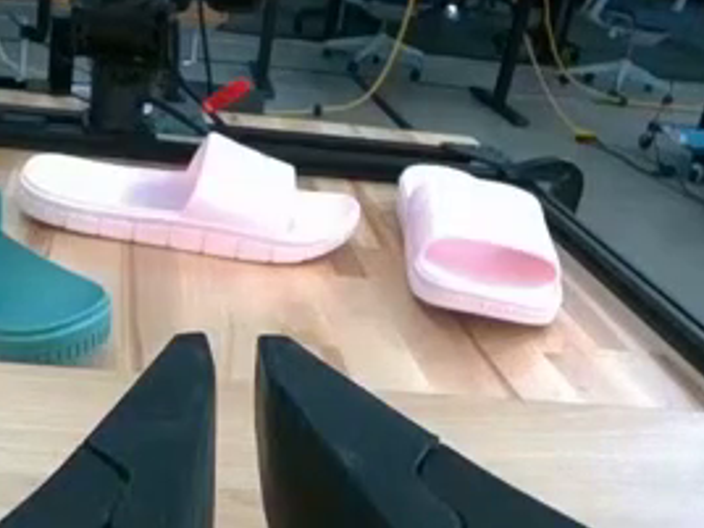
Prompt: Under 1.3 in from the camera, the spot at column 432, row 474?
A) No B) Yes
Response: A

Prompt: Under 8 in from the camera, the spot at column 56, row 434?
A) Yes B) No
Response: B

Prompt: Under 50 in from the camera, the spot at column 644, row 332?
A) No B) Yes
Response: B

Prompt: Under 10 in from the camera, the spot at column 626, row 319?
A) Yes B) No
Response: B

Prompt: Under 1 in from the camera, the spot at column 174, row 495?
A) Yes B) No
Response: B

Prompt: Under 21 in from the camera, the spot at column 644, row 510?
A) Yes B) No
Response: A

